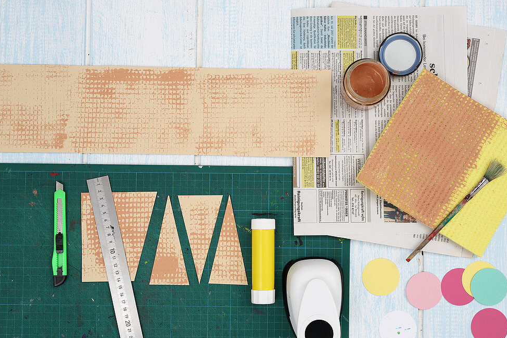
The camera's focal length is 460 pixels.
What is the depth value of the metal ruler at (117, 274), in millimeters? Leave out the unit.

618

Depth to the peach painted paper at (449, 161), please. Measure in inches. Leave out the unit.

24.4

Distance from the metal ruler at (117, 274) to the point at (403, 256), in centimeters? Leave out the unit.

39.3

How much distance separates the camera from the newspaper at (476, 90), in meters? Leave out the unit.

0.635

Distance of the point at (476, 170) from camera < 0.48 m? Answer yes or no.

No

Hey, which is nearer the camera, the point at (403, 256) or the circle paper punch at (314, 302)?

circle paper punch at (314, 302)

